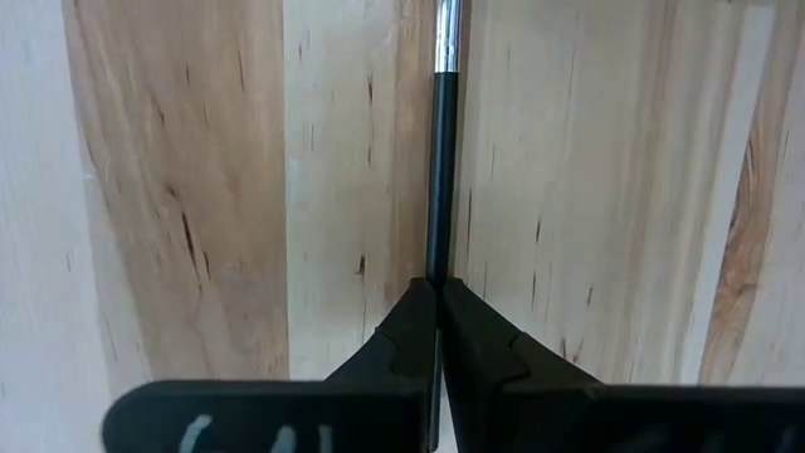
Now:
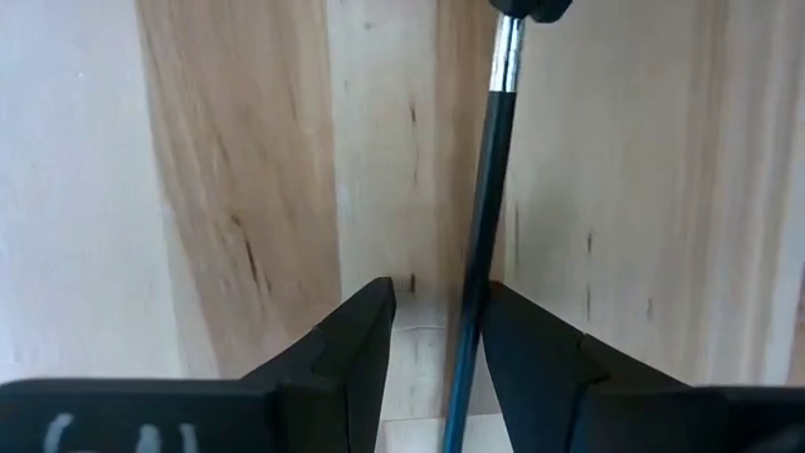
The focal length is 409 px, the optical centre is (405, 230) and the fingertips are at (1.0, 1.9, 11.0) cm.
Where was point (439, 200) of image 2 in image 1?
[394, 180]
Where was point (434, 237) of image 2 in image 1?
[388, 218]
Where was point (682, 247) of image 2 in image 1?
[624, 235]
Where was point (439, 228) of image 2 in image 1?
[393, 208]
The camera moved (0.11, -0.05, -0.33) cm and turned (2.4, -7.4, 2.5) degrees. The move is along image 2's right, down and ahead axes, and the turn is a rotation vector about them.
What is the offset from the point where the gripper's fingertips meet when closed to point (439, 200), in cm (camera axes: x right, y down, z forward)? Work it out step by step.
Match in image 1: (394, 180)
Lens distortion: small
Corrected for the turn = (394, 180) rotated by (-2.4, 7.4, -2.5) degrees = (445, 197)
Shift in x = 445 − 439 = 6 px, too small to triangulate
Estimated depth ≈ 10.4 cm
Right of the camera = (x − centre x) × depth ÷ focal length = (439 − 405) × 10.4 ÷ 409 = 0.9 cm
Down from the camera = (y − centre y) × depth ÷ focal length = (200 − 230) × 10.4 ÷ 409 = -0.8 cm
From the fingertips = (right, down, depth) − fingertips = (0.9, -0.8, 10.4) − (1.0, 1.9, 11.0) = (-0.1, -2.7, -0.6) cm
Between the fingers? no
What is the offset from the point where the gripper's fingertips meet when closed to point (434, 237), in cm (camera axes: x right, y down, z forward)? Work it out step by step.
Match in image 1: (388, 218)
Lens distortion: small
Corrected for the turn = (388, 218) rotated by (-2.4, 7.4, -2.5) degrees = (441, 235)
Shift in x = 441 − 434 = 7 px, too small to triangulate
Estimated depth ≈ 10.6 cm
Right of the camera = (x − centre x) × depth ÷ focal length = (434 − 405) × 10.6 ÷ 409 = 0.8 cm
Down from the camera = (y − centre y) × depth ÷ focal length = (237 − 230) × 10.6 ÷ 409 = 0.2 cm
From the fingertips = (right, down, depth) − fingertips = (0.8, 0.2, 10.6) − (1.0, 1.9, 11.0) = (-0.2, -1.7, -0.4) cm
Between the fingers? maybe
